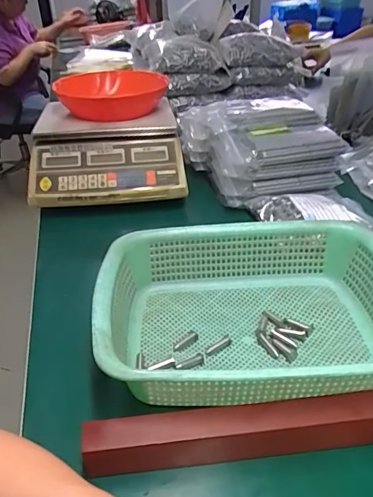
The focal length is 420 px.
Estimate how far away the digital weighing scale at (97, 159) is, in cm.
75.2
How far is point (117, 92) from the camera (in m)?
0.78
